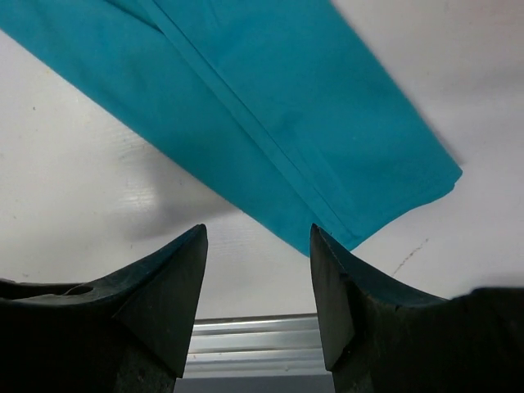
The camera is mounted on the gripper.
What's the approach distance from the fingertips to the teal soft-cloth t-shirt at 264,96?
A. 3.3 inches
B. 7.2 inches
B.
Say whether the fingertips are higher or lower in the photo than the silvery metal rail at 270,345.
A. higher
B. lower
A.
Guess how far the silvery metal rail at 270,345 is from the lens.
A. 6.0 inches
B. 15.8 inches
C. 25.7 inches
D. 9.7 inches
B.
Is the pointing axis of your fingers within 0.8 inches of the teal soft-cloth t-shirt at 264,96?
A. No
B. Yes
A.
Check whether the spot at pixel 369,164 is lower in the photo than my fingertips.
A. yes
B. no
B.
